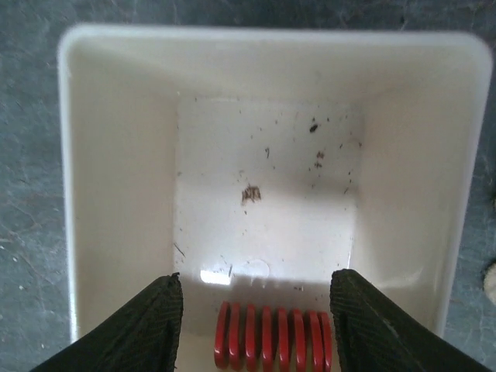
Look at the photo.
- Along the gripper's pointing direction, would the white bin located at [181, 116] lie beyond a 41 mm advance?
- yes
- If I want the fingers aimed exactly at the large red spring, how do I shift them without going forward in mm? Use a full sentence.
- To point right at the large red spring, I need to shift 4 mm to the right and 55 mm down.
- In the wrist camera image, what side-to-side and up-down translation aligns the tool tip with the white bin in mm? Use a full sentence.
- To line the gripper up with the white bin, it should move 32 mm to the left and 36 mm up.
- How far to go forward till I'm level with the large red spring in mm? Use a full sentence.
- For the fingertips to be even with the large red spring, the arm must advance 25 mm.
